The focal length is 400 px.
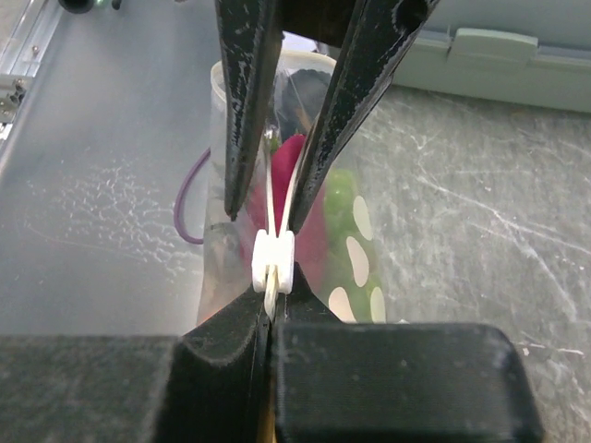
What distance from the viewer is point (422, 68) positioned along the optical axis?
532mm

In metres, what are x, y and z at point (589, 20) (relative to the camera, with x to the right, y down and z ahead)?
(0.315, -0.215, 0.420)

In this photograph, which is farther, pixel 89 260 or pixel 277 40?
pixel 89 260

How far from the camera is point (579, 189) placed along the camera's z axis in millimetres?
516

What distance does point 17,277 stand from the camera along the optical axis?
54.0cm

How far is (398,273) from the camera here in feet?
1.64

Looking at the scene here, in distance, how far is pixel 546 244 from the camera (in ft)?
1.63

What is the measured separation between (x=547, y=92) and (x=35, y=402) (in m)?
0.63

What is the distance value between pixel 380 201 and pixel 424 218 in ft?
0.20

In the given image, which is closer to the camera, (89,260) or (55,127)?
(89,260)

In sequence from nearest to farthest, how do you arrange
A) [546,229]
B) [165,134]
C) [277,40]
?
[277,40]
[546,229]
[165,134]

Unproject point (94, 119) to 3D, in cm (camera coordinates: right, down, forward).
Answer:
(-31.1, -15.8, 61.8)

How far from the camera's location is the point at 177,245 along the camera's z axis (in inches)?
20.99

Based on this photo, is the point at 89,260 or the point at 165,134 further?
the point at 165,134

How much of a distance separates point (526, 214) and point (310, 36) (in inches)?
18.14

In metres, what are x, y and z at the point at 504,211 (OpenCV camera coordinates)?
(0.271, -0.013, 0.514)

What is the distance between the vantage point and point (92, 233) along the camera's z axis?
552mm

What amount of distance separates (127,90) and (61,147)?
0.13 meters

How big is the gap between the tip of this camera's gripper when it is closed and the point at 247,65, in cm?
7.2

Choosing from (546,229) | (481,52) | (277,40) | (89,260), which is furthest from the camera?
(89,260)

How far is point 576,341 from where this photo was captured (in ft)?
1.49

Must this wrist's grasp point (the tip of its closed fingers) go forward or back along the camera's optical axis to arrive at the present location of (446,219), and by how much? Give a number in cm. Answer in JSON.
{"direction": "forward", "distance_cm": 36.8}

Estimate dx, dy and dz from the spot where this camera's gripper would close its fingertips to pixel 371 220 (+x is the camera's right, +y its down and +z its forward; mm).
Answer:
(104, -20, 376)

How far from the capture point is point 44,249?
0.55 meters

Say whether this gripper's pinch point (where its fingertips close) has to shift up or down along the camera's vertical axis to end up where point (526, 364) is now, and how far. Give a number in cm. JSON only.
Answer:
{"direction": "down", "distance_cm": 14.5}

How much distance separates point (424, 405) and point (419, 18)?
0.343 ft

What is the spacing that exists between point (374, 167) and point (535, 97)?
0.24 meters
